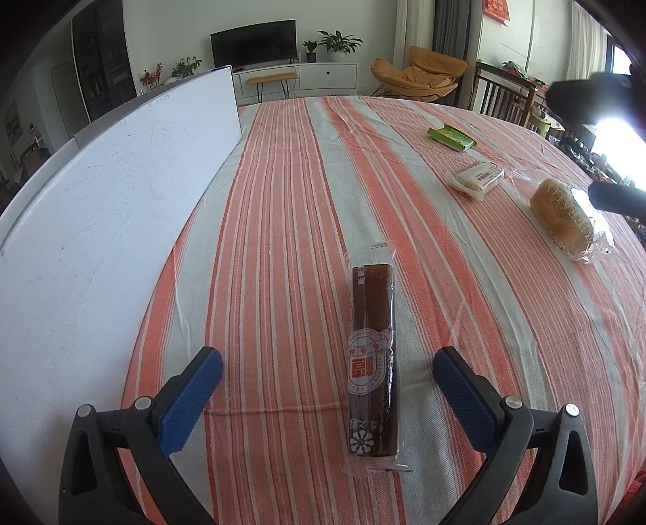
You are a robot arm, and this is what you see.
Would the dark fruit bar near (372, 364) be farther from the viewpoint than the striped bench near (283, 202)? no
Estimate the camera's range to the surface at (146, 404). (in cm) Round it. 6
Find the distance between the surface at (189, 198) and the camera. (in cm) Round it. 17
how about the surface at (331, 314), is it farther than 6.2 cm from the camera yes
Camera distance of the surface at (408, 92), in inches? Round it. 53
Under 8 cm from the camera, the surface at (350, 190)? no
